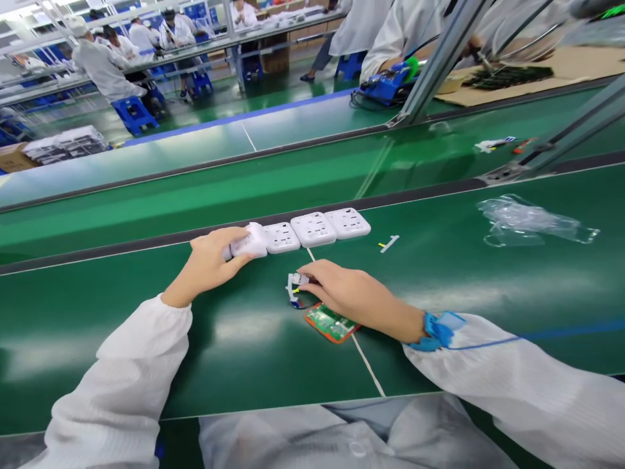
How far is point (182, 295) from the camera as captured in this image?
0.223 metres

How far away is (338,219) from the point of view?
42.9cm

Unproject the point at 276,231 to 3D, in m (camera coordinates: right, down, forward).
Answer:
(-0.069, -0.007, 0.405)

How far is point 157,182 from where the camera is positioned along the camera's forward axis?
1.607 ft

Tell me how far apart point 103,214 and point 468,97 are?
1.200 m

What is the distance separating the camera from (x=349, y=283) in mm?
284

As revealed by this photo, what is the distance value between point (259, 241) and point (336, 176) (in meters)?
0.610

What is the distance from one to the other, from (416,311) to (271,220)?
285mm

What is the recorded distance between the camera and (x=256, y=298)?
0.376 metres

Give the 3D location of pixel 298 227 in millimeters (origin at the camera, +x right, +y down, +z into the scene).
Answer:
(-27, -17, 404)

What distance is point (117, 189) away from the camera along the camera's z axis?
0.451 meters

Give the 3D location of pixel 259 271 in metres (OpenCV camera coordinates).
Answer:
(-0.099, 0.094, 0.383)

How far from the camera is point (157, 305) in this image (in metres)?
0.218

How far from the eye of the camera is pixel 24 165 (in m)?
1.356

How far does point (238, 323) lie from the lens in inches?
13.92

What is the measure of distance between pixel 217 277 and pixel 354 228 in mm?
275
